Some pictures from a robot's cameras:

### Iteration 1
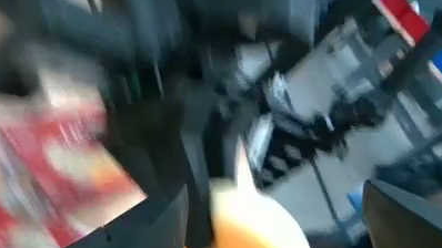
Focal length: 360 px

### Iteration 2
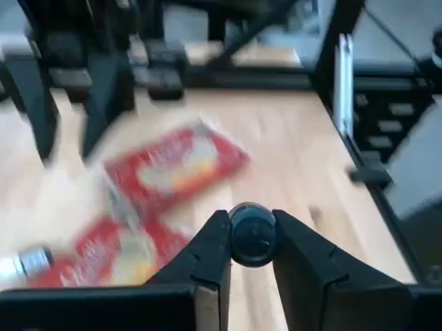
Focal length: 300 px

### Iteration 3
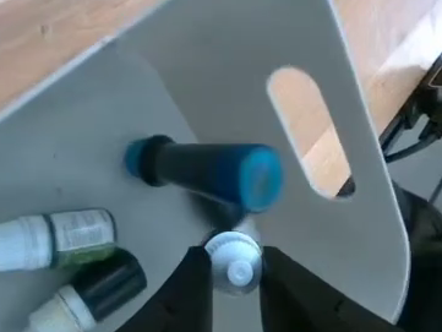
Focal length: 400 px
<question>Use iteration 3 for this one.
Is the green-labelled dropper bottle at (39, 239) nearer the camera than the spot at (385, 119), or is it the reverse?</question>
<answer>the green-labelled dropper bottle at (39, 239)</answer>
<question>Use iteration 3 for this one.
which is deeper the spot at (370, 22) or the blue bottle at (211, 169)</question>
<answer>the spot at (370, 22)</answer>
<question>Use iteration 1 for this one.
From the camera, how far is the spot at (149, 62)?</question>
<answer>151 mm</answer>
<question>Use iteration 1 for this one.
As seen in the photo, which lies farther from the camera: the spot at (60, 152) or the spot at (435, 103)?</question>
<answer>the spot at (435, 103)</answer>
